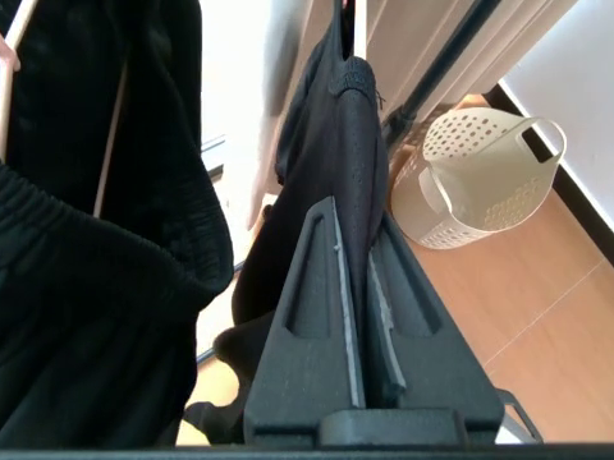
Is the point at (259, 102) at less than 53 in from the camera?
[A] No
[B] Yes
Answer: B
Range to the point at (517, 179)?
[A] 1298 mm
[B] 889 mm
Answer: A
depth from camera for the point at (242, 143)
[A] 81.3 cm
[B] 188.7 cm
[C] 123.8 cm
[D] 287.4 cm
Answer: A
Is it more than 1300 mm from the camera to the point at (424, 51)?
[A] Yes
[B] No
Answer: B
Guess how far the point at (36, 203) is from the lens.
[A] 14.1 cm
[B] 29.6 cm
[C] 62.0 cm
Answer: A
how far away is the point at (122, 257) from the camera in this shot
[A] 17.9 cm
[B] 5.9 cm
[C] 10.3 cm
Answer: A
